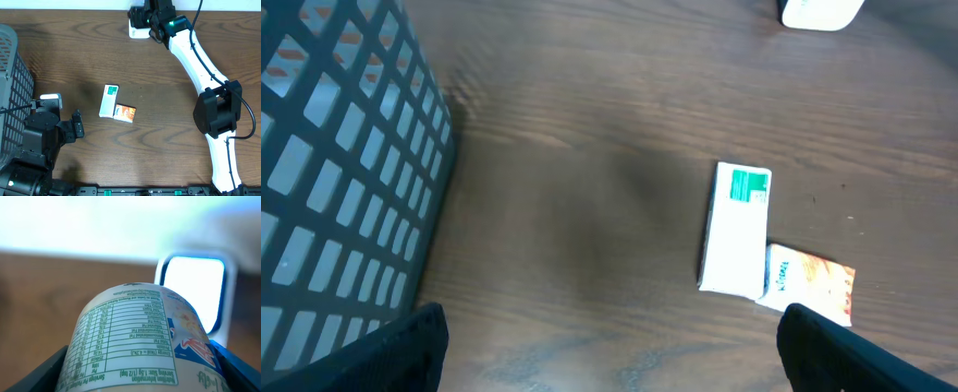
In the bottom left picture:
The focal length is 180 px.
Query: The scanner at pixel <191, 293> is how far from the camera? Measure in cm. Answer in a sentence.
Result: Along the camera's viewing axis, the scanner at pixel <191, 293> is 20.3 cm out.
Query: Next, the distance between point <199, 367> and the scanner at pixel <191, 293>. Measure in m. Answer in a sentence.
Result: The 3D distance between point <199, 367> and the scanner at pixel <191, 293> comes to 0.152 m.
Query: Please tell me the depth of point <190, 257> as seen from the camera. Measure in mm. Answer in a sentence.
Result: The range from the camera to point <190, 257> is 221 mm.
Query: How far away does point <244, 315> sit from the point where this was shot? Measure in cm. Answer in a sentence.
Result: Relative to the camera, point <244, 315> sits at a depth of 25.3 cm.
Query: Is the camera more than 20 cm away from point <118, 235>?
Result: yes
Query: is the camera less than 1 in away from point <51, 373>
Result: no
